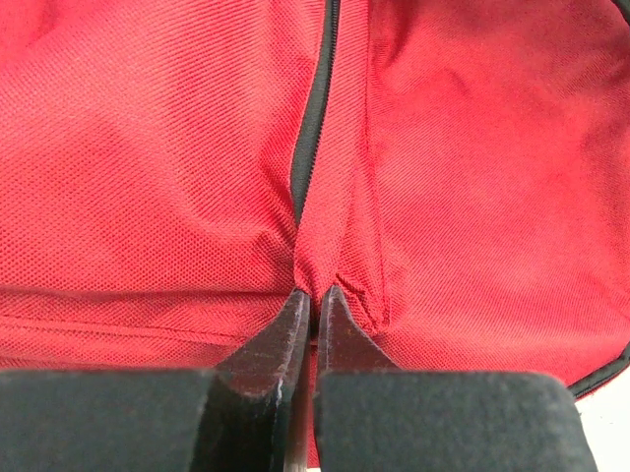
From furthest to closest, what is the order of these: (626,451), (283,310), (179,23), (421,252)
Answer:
(626,451), (421,252), (179,23), (283,310)

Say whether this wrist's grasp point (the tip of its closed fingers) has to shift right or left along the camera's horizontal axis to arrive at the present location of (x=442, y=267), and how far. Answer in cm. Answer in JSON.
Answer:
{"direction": "right", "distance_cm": 5.4}

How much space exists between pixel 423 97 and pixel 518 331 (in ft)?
0.407

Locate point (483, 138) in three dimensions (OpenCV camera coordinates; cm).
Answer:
(8.9, -5.1, 21.8)

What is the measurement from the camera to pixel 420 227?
7.45 inches

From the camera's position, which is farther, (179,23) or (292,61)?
(292,61)

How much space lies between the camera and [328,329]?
0.329 ft

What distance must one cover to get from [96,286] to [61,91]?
0.200 feet

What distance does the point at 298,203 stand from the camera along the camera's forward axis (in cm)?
15.4

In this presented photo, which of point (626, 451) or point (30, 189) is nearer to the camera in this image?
point (30, 189)

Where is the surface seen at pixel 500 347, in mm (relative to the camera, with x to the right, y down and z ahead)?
(81, 49, 179)

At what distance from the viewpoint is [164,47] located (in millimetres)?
139

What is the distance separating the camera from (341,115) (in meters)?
0.164

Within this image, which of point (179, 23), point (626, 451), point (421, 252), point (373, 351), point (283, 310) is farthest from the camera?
point (626, 451)

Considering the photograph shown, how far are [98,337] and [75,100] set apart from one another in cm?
7.6

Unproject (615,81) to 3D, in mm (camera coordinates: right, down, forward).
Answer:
(182, -94, 246)

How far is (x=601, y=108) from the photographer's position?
0.791ft

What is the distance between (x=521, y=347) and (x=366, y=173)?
0.338 ft

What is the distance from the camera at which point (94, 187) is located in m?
0.136

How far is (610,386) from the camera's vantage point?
299 mm

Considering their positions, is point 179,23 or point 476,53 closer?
point 179,23

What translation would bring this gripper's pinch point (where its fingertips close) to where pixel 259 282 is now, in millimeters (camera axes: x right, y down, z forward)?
(-21, -4, 1)

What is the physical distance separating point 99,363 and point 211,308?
0.132 feet

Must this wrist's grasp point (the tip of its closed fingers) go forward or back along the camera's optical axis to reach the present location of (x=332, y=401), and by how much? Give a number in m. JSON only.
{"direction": "back", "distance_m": 0.117}

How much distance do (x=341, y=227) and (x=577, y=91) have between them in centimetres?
18.9

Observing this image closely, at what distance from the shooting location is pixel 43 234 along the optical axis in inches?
5.22

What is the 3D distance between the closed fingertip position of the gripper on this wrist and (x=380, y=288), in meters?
0.029
